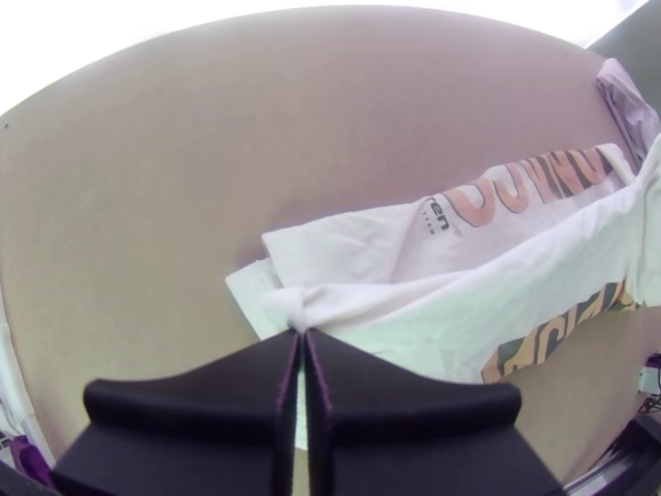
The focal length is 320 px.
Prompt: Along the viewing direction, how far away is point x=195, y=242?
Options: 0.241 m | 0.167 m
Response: 0.241 m

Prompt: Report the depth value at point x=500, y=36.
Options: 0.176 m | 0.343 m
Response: 0.343 m

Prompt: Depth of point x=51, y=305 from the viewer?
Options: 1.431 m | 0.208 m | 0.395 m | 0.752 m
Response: 0.208 m

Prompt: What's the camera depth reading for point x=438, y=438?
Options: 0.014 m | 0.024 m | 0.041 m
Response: 0.041 m

